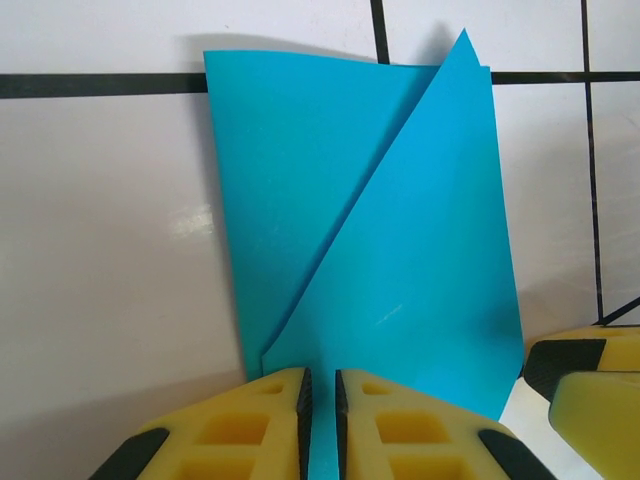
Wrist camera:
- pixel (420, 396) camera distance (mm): 75
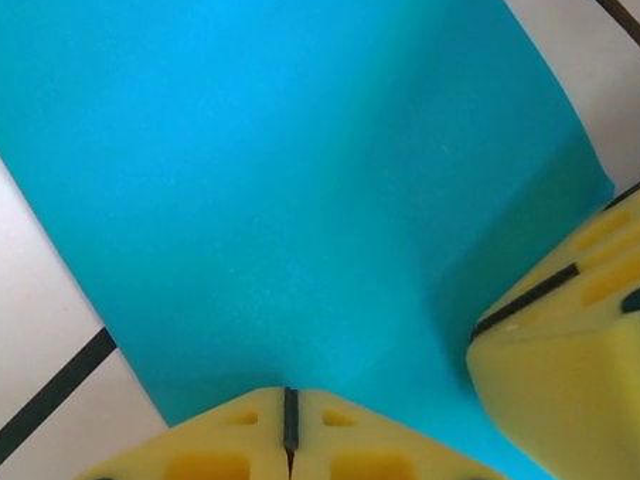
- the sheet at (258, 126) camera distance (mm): 100
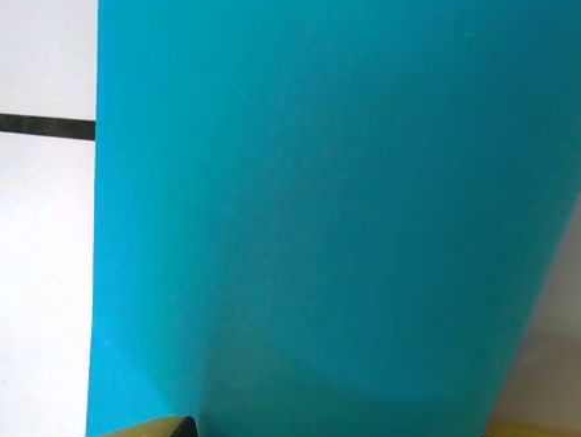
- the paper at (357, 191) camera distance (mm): 73
